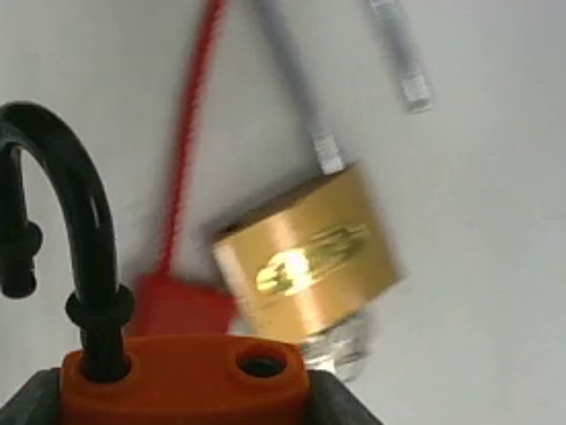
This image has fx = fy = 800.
Depth check: which is nearer the camera, the spot at pixel [220, 354] or the spot at pixel [173, 89]? Return JSON.
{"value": "spot at pixel [220, 354]"}
Let me check the distance from the spot at pixel [245, 81] to the spot at pixel [220, 354]. [inches] Return JSON.
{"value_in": 5.8}
From where this photo was taken, how far away is the spot at pixel [245, 81] (inches)? Return JSON.
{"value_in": 10.5}
Judging by depth only, is the spot at pixel [97, 233] nearer to the viewer than the spot at pixel [279, 48]? Return JSON.
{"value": true}
Find the depth of the spot at pixel [302, 150]. [inches] Return JSON.
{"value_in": 10.9}
Tell me the distance from the viewpoint to the spot at pixel [56, 37]. [inches] Return JSON.
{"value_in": 9.5}
What is the true 3D distance from the spot at pixel [56, 37] to the spot at pixel [97, 233] (inches)? Return JSON.
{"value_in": 5.8}
